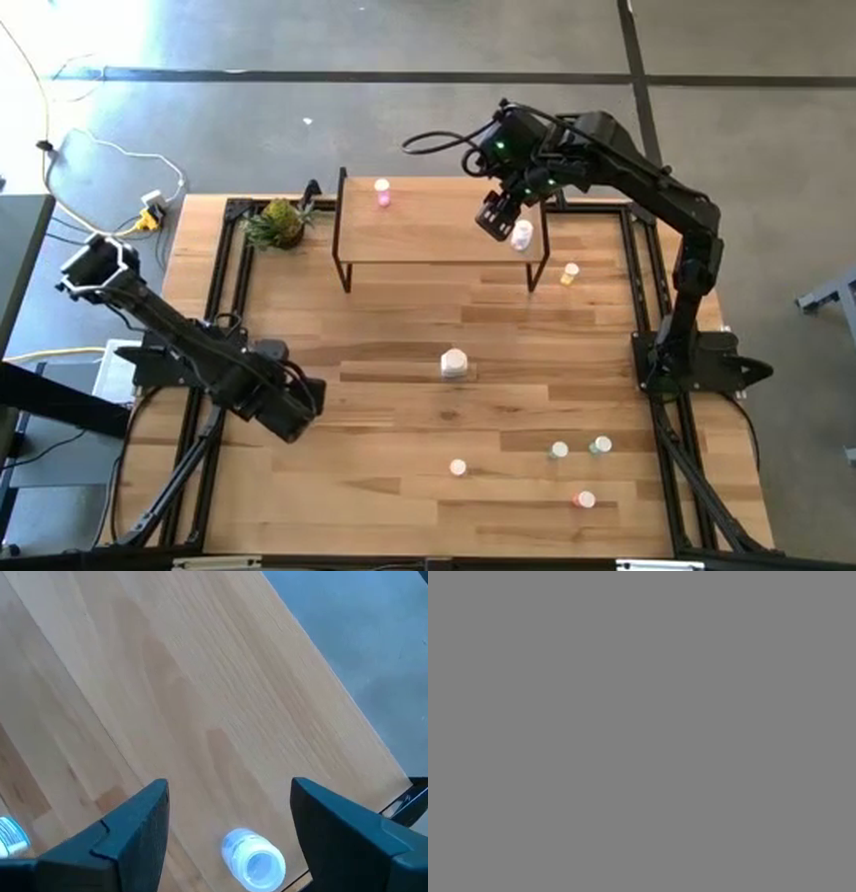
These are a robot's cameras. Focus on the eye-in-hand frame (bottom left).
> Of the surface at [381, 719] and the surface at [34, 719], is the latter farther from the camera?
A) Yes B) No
B)
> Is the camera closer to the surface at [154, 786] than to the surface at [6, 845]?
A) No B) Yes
B)
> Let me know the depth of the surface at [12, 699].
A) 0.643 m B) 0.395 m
B)
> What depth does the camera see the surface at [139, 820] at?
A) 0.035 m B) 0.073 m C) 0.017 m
B)
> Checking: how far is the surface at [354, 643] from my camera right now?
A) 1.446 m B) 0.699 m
A)
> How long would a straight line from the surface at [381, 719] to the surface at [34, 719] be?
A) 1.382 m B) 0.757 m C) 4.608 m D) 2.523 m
A)
